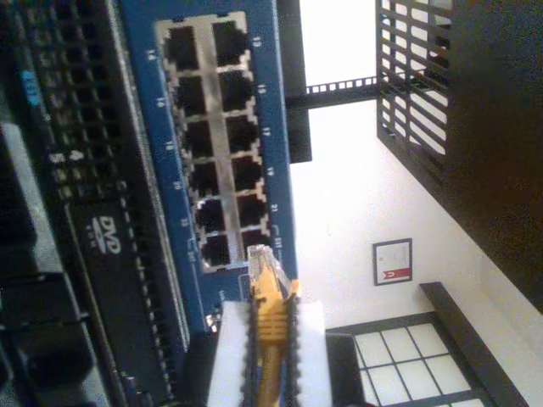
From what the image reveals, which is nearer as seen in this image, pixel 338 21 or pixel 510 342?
pixel 338 21

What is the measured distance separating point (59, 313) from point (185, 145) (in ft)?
0.230

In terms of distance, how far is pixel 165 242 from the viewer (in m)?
0.173

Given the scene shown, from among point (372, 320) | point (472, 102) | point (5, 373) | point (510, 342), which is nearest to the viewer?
point (5, 373)

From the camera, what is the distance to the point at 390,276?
4.790m

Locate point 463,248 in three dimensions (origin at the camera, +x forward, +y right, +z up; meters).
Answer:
(4.750, 1.699, -0.424)

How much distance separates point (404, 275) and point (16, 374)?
4.849 metres

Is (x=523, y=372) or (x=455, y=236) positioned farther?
(x=455, y=236)

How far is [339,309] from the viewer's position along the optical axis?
483.5cm

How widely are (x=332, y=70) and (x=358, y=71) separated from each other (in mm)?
166

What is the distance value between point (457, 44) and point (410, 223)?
13.780 ft

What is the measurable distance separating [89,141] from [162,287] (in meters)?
0.056

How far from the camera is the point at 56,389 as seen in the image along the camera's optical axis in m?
0.181

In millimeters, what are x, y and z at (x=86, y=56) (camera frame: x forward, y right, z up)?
(141, -52, 39)

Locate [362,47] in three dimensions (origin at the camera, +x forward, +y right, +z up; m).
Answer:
(3.017, 0.493, 0.899)

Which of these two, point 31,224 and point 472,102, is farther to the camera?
point 472,102

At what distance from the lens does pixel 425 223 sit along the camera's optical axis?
4488 mm

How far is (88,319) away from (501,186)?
28.2 cm

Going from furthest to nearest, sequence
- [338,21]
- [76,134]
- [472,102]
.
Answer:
1. [338,21]
2. [472,102]
3. [76,134]

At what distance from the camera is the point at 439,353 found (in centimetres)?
440.2

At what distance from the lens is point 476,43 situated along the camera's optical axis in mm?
352

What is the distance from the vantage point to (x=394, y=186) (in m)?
4.175

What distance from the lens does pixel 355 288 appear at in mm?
4740
